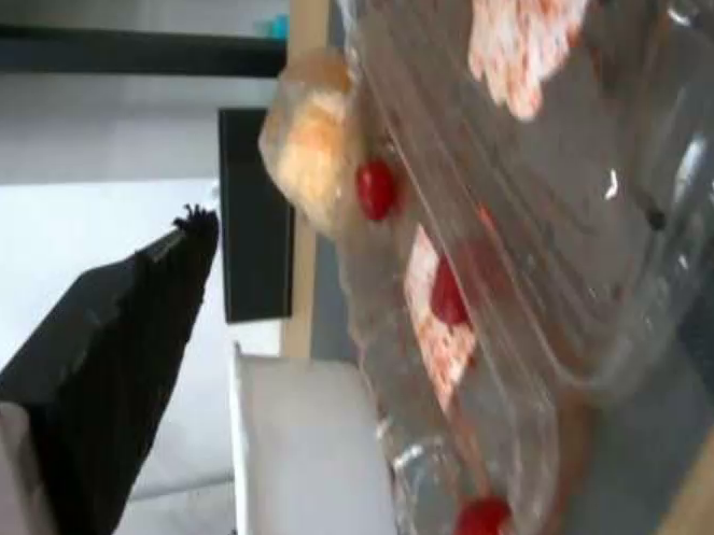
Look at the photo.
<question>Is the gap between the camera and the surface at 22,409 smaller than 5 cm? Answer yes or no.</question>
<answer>no</answer>
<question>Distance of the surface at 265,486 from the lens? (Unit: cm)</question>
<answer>29.1</answer>
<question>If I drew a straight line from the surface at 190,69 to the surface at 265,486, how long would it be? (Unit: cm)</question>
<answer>67.3</answer>
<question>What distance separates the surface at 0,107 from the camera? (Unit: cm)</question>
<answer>78.7</answer>
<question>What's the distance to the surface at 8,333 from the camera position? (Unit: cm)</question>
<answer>80.2</answer>
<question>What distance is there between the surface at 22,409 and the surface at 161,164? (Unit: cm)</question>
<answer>77.2</answer>
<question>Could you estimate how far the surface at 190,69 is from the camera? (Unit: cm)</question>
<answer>84.0</answer>
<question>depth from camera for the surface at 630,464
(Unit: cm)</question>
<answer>14.0</answer>
